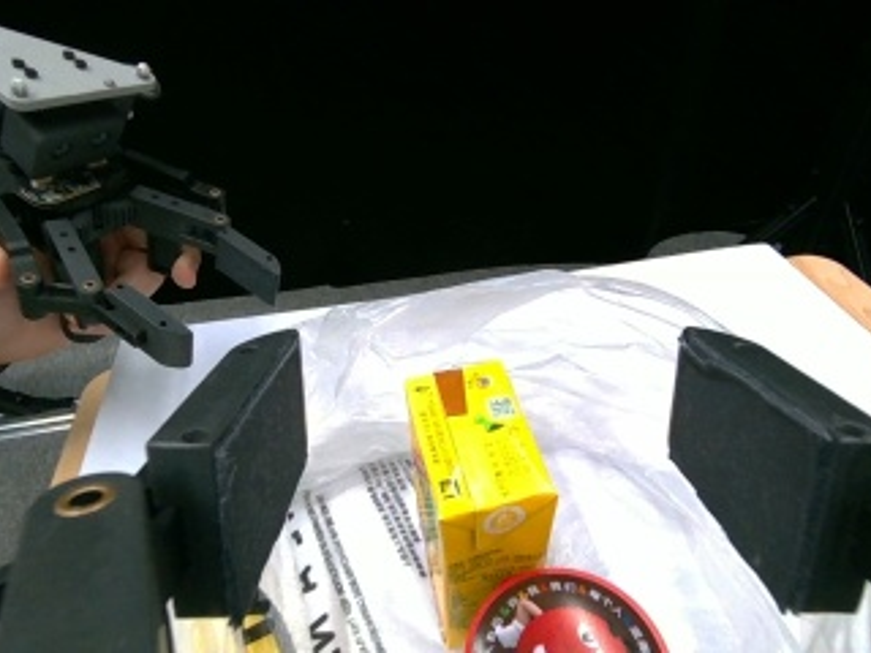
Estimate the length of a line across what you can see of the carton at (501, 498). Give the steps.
Actual size ≈ 4.1 cm
Edges: (434, 509), (557, 490)
Size in the image = √((557 − 434)² + (509 − 490)²) = 124 px
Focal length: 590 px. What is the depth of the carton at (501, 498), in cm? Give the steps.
Distance = focal length × actual size / size in the image = 590 × 4.1 / 124 = 19.5 cm
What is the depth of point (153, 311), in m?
0.245
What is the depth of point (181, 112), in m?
1.045
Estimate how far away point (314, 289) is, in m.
1.352
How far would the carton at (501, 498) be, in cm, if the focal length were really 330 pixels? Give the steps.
Distance = focal length × actual size / size in the image = 330 × 4.1 / 124 = 10.9 cm
